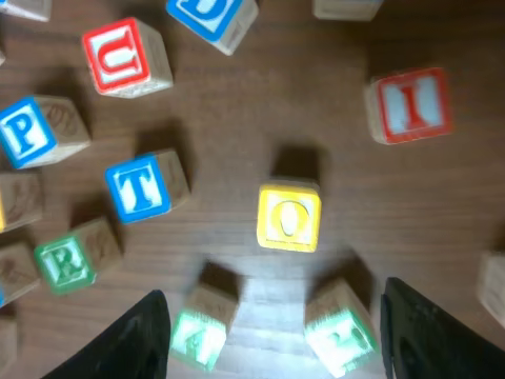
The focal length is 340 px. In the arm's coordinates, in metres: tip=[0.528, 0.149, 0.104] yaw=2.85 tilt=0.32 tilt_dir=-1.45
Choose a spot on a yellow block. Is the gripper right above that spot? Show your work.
Yellow block: pixel (288, 210)
Spot straight below the gripper: (287, 236)
Gap right in the picture ~ 0.000 m
Gap up in the picture ~ 0.014 m
Picture right, in the arm's axes = (cos(yaw), sin(yaw)) = (cos(2.85), sin(2.85)) = (-0.958, 0.287)
Picture up, in the arm's axes = (-sin(yaw), cos(yaw)) = (-0.287, -0.958)
Move = gap right * picture right + gap up * picture up = 0.000 * (-0.958, 0.287) + 0.014 * (-0.287, -0.958) = (-0.004, -0.013) m
New position = tip + move = (0.528, 0.149) + (-0.004, -0.013) = (0.524, 0.136) m
Length of the move = sqrt((-0.004)**2 + (-0.013)**2) = 0.014 m
Lined up (within 0.02 m)? 0.014 < 0.02, so yes
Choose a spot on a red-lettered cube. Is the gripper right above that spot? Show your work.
Red-lettered cube: pixel (125, 51)
Spot straight below the gripper: (287, 236)
Gap right in the picture ~ -0.081 m
Gap up in the picture ~ 0.092 m
Picture right, in the arm's axes = (cos(yaw), sin(yaw)) = (cos(2.85), sin(2.85)) = (-0.958, 0.287)
Picture up, in the arm's axes = (-sin(yaw), cos(yaw)) = (-0.287, -0.958)
Move = gap right * picture right + gap up * picture up = -0.081 * (-0.958, 0.287) + 0.092 * (-0.287, -0.958) = (0.051, -0.111) m
New position = tip + move = (0.528, 0.149) + (0.051, -0.111) = (0.579, 0.038) m
Length of the move = sqrt(0.051**2 + (-0.111)**2) = 0.122 m
Lined up (within 0.02 m)? 0.122 >= 0.02, so no
